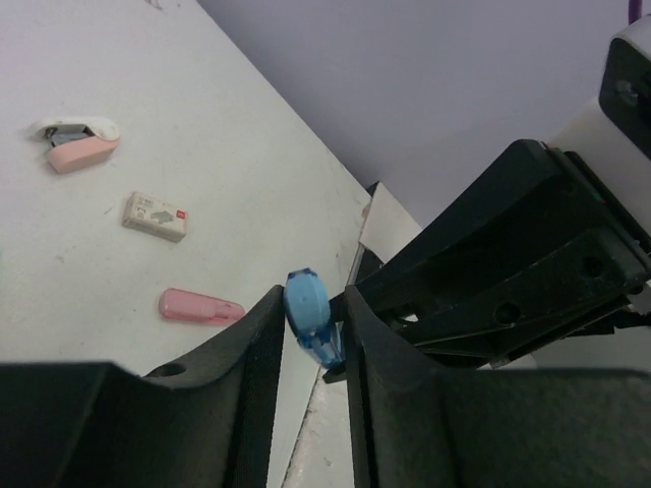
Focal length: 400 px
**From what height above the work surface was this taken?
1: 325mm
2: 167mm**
1

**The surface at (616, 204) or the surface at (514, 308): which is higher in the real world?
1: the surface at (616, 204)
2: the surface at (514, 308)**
1

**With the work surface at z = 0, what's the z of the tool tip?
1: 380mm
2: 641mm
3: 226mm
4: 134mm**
3

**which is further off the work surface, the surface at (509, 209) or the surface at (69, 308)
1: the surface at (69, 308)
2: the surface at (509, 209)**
2

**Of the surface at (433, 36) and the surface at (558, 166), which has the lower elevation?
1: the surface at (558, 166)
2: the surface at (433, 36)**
2

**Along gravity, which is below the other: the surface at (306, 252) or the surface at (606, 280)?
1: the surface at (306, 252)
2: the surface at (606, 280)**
1

